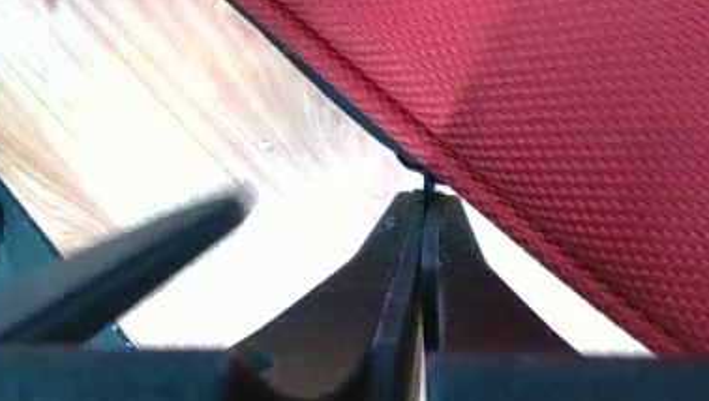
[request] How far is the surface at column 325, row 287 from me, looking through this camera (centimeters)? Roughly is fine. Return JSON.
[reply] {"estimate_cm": 10}
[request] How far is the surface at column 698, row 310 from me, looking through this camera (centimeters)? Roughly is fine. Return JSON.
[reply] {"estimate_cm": 10}
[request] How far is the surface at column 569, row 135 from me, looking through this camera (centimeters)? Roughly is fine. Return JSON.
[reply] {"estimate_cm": 10}
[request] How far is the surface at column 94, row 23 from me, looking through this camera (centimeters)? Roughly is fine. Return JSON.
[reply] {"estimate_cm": 34}
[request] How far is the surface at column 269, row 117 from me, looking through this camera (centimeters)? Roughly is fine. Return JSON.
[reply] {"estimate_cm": 28}
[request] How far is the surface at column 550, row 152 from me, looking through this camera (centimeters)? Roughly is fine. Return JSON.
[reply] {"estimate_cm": 10}
